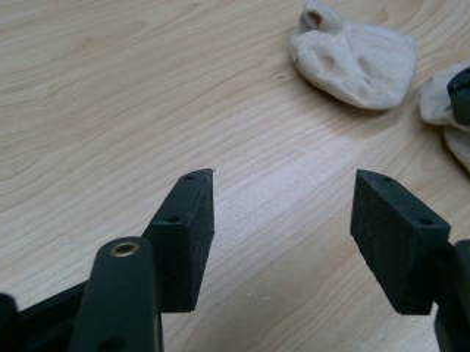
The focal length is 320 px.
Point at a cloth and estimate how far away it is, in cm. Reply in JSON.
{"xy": [354, 57], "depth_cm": 21.1}
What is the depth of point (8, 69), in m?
0.215
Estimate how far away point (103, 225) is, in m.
0.156
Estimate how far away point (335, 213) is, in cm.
16.4
